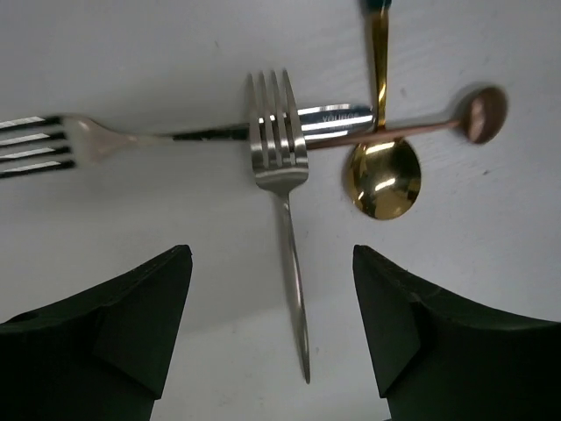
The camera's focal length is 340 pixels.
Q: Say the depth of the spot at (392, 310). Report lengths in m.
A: about 0.096 m
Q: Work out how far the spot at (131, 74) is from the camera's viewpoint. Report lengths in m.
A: about 0.154 m
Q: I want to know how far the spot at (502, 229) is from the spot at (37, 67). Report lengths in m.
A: about 0.266 m
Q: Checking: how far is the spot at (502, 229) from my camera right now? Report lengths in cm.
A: about 21.6 cm
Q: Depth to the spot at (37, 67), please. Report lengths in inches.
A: about 5.8 in
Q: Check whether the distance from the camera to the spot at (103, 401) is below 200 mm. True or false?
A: true
